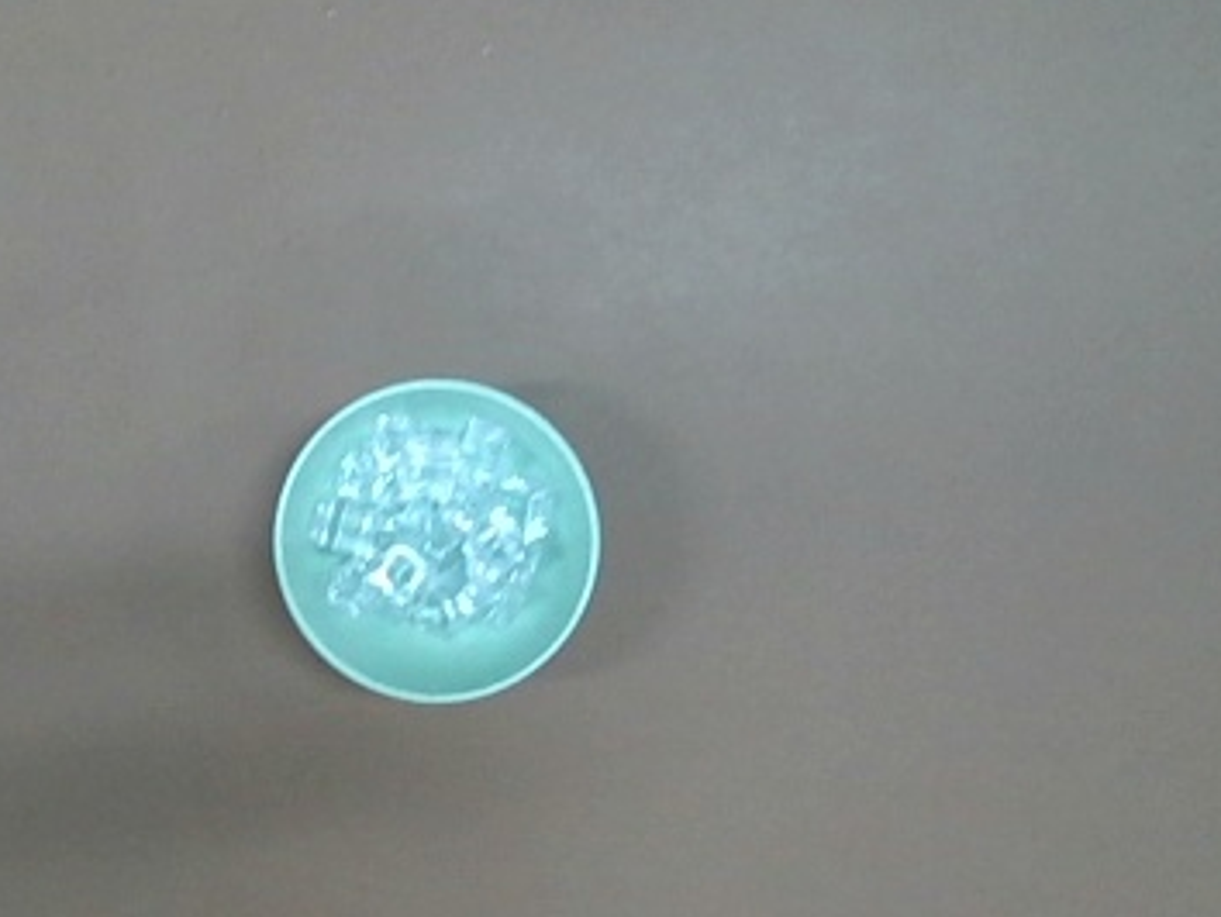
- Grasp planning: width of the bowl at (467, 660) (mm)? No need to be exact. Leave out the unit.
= 141
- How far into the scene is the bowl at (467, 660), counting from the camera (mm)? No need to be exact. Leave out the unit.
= 590
